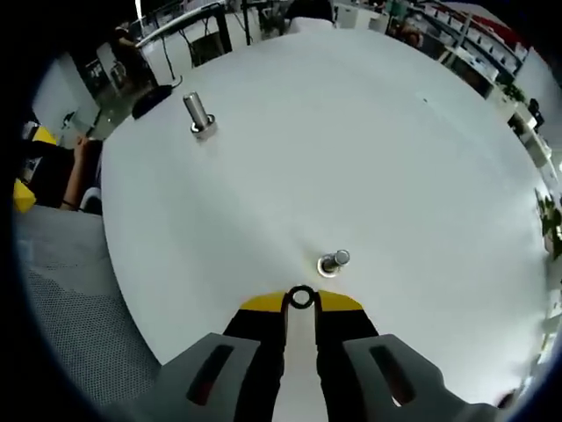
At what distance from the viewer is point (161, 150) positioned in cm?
21.4

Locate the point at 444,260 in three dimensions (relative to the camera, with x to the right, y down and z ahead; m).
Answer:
(0.163, 0.054, 0.149)

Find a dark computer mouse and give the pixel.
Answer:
(146,99)

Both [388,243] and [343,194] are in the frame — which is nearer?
[388,243]

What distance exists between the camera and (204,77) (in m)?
0.297

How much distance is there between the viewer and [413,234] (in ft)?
0.531

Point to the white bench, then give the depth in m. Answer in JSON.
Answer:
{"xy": [395, 159], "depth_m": 0.197}

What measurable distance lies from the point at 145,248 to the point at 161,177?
9.4cm

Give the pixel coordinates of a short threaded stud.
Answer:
[333, 262]

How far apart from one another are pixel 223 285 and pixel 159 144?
0.774 feet

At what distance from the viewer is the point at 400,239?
0.526 feet

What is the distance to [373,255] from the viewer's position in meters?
0.156

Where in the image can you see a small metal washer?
(301, 297)

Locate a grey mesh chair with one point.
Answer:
[61,290]

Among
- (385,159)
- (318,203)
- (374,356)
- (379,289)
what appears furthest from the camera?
(385,159)

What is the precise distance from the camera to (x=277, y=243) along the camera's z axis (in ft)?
0.532

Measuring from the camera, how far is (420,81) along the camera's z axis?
304mm

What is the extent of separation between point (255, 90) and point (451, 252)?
359 mm

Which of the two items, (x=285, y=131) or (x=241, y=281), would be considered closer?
(x=241, y=281)

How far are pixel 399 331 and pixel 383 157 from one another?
190 mm

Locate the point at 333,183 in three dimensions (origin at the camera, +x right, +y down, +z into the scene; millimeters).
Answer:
(39, -28, 184)

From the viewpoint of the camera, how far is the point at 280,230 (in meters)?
0.166
